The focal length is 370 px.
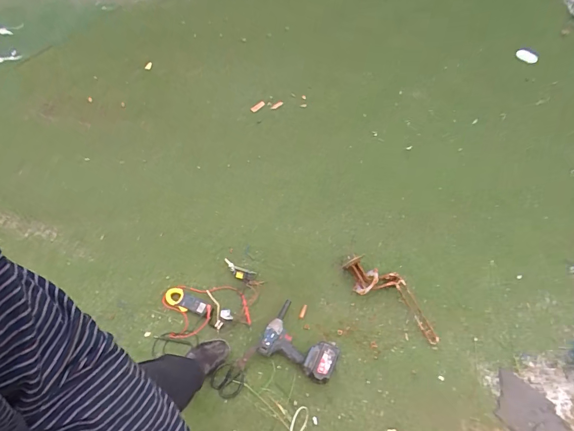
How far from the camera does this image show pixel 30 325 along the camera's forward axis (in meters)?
0.27

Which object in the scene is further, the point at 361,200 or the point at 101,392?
the point at 361,200

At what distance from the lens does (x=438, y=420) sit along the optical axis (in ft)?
3.99

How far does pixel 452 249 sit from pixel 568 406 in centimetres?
64.7

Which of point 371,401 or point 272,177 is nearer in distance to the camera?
point 371,401

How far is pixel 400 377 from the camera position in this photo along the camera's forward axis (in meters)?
1.28

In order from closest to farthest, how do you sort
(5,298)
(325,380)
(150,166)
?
1. (5,298)
2. (325,380)
3. (150,166)

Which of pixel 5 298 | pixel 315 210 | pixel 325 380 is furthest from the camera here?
pixel 315 210

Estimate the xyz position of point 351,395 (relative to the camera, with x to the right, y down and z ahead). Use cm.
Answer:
(21.4, 59.9, 124.4)

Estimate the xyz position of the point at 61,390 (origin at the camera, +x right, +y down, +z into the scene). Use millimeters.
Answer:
(-189, 146, 312)

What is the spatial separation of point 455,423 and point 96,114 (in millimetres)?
2201

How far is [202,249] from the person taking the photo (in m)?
1.56

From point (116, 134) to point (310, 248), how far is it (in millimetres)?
1280

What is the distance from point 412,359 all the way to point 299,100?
1.38 m

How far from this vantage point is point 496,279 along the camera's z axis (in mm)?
1503

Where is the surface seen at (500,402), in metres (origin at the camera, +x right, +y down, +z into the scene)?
(0.733, 0.639, 1.278)

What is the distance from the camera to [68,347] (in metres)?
0.31

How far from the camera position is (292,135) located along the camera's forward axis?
1850 mm

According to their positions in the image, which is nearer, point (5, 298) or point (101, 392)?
point (5, 298)

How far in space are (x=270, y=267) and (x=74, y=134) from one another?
1334mm

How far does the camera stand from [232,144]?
1.94 metres

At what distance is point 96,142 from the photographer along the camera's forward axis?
6.532 ft

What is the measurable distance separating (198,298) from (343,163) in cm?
91.0
